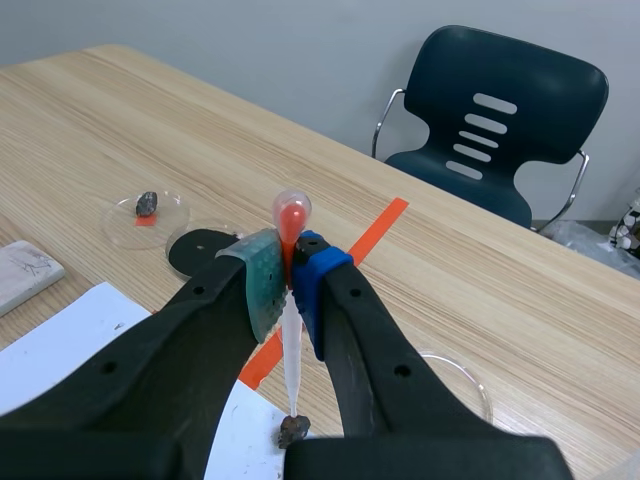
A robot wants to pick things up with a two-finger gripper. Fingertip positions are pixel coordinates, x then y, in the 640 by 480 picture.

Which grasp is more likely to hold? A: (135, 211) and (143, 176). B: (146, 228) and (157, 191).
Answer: B

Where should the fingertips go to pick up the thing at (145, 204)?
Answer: [[124, 206], [169, 210]]

